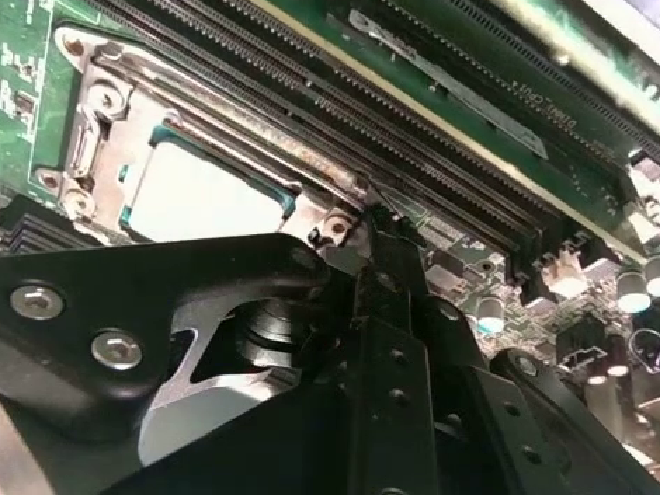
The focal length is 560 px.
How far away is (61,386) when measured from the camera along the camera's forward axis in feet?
0.21

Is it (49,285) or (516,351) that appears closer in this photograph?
(49,285)

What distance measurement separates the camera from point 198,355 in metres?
0.10

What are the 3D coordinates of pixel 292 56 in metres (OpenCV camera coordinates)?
(-0.008, -0.043, 0.127)

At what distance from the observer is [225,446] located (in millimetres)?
68

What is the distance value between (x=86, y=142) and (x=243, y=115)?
0.156ft

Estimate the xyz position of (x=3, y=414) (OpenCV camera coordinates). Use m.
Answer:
(-0.039, 0.020, 0.067)

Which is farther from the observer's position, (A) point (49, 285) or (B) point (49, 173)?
(B) point (49, 173)

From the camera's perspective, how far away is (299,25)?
0.09m

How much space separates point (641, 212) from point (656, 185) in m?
0.02

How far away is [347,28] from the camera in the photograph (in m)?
0.10

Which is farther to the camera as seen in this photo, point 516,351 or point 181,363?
point 516,351

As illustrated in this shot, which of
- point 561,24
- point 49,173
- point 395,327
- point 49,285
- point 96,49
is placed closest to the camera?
point 561,24

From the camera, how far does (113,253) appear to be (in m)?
0.09

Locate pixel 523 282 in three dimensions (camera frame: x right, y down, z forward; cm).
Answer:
(5.1, 0.9, 14.6)

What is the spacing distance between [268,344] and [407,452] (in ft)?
0.15

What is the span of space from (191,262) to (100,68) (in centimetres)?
7.3

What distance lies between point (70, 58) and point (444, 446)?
12.8 cm

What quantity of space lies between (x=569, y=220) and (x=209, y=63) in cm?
9.4

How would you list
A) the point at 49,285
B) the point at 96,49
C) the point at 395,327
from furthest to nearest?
the point at 96,49 > the point at 395,327 > the point at 49,285

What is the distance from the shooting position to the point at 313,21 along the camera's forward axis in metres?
0.09

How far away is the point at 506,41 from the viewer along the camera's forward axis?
106 mm

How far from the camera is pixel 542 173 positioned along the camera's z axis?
104 millimetres
